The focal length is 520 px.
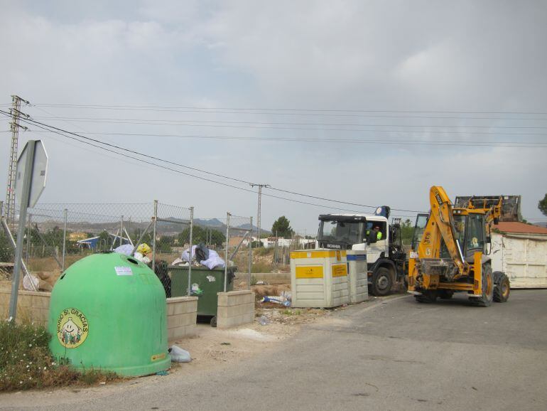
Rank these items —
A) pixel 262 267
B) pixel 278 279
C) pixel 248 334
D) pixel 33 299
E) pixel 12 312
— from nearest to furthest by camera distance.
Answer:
pixel 12 312 < pixel 33 299 < pixel 248 334 < pixel 278 279 < pixel 262 267

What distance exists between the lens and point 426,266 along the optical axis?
1477 centimetres

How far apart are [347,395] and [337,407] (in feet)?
1.70

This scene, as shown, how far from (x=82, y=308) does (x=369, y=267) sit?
521 inches

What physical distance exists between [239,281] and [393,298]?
6.18 m

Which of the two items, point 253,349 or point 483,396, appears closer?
point 483,396

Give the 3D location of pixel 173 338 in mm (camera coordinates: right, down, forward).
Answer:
(-1642, 2192, 8562)

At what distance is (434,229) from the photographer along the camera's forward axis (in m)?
15.7

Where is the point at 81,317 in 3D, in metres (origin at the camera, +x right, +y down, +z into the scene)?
(-2.25, 1.31, 6.09)

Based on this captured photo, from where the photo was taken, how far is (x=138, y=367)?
20.5ft

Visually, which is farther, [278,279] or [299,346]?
[278,279]

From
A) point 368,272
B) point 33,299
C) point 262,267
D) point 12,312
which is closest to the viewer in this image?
point 12,312

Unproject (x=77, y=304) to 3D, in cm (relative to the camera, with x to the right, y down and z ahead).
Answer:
(-231, 117, 612)

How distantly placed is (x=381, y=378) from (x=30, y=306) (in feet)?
17.1

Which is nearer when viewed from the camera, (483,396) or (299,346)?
(483,396)

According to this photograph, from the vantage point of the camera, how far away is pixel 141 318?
6270 millimetres

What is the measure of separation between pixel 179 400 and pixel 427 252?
11.6 m

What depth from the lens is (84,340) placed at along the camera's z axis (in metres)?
6.08

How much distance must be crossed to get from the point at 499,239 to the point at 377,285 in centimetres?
792

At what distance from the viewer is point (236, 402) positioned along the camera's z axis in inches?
218

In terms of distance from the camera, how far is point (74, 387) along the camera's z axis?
5.84 m

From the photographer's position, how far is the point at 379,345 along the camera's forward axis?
9.23m

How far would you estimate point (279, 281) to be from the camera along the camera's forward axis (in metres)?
22.6
